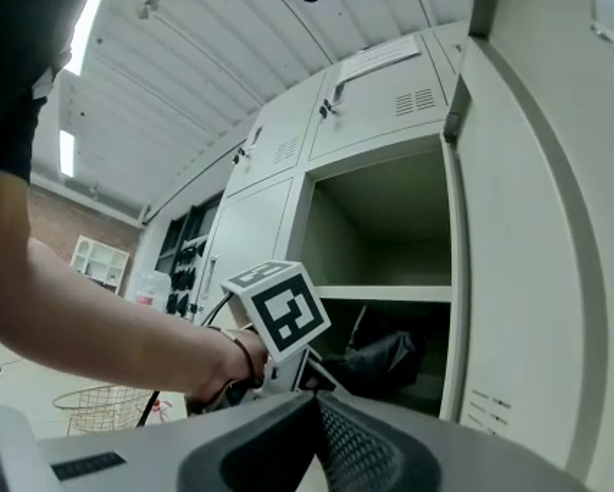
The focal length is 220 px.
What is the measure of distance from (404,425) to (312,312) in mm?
127

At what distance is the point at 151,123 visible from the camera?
6.806ft

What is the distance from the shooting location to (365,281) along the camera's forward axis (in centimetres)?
66.4

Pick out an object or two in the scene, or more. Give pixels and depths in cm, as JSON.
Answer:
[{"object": "umbrella", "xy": [380, 357], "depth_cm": 23.4}]

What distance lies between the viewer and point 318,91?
555 millimetres

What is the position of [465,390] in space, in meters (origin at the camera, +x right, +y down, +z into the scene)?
(0.143, 0.124, 0.138)

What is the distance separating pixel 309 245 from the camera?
0.416 metres

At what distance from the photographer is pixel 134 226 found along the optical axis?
3751 millimetres

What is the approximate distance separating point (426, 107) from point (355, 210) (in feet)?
0.871

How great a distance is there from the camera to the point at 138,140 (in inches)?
90.83

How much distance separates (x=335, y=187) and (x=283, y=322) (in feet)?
1.082

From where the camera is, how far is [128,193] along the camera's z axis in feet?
11.257

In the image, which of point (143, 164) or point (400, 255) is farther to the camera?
point (143, 164)

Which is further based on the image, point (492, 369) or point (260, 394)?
point (260, 394)

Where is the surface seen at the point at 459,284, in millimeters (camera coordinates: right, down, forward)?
(148, 32, 181)

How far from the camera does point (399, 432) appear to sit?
2.14 inches

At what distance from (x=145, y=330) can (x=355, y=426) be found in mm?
162

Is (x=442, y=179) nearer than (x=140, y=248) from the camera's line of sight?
Yes
